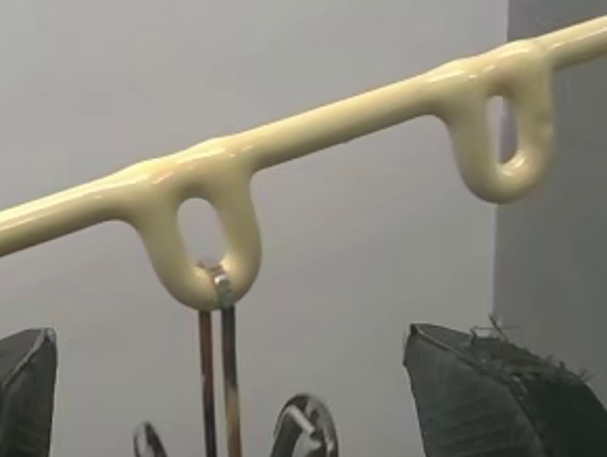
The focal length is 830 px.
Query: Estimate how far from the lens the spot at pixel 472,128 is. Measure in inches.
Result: Close to 4.9 inches.
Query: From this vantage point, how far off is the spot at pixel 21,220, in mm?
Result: It's about 104 millimeters away.
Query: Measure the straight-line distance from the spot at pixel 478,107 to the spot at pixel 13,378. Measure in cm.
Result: approx 7.7 centimeters
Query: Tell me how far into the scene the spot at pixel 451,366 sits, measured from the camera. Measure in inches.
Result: It's 3.7 inches away.
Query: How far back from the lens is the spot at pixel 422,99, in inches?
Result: Approximately 4.8 inches.
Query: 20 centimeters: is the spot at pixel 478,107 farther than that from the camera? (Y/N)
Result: N
